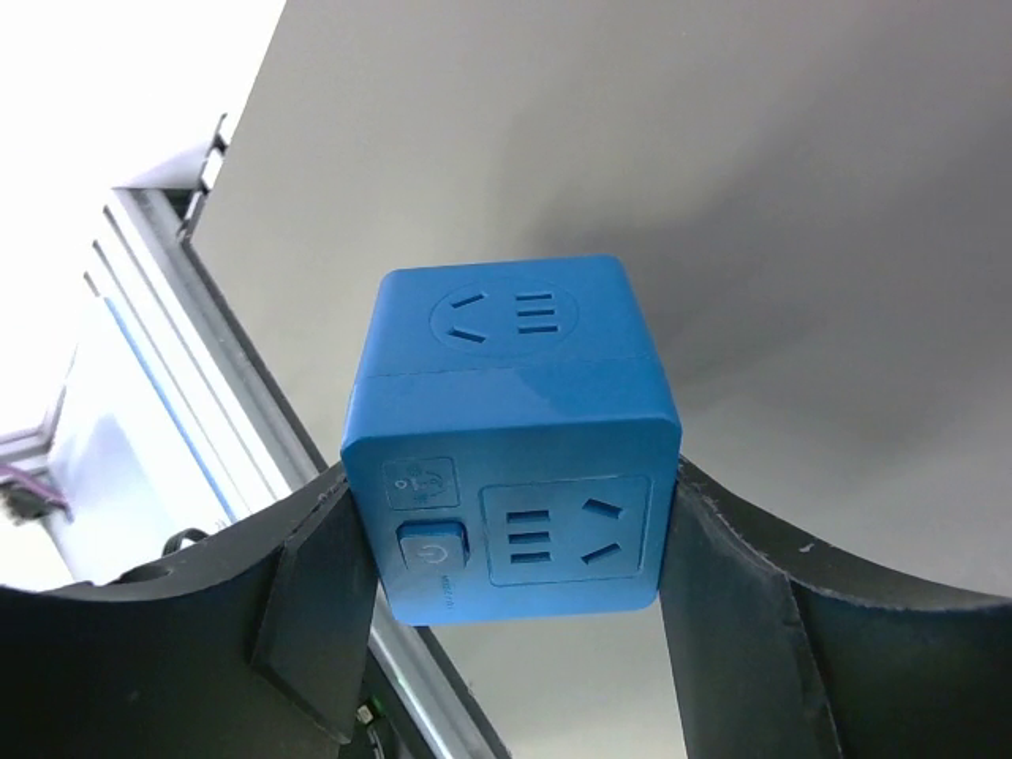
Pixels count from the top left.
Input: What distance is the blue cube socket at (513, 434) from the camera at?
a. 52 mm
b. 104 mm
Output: b. 104 mm
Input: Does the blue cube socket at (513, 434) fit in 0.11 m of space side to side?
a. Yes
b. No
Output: a. Yes
